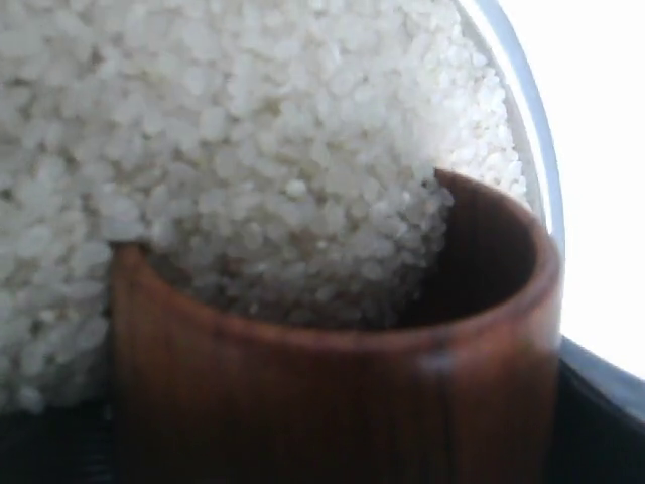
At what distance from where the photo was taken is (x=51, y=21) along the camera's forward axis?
0.074m

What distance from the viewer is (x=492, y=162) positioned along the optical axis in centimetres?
14.1

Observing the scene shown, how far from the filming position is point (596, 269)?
0.756ft

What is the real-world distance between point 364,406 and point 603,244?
0.685 ft

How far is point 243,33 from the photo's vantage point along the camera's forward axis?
8.9cm

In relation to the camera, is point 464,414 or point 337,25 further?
point 337,25

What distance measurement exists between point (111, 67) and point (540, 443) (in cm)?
8.9

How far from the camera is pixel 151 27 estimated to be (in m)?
0.081

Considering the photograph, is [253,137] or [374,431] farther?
[253,137]

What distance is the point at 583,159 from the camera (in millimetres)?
206

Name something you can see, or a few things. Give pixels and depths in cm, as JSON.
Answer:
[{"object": "wooden cup", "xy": [333, 402], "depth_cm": 6.0}]

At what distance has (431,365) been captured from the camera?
6.1 cm

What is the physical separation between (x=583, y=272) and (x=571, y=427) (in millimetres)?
166

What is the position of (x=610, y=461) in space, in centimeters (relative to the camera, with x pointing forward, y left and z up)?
(7.4, -4.2, -3.5)

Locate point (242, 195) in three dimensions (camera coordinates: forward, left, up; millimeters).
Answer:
(90, 14, 5)

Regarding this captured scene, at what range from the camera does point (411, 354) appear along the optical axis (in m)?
0.060
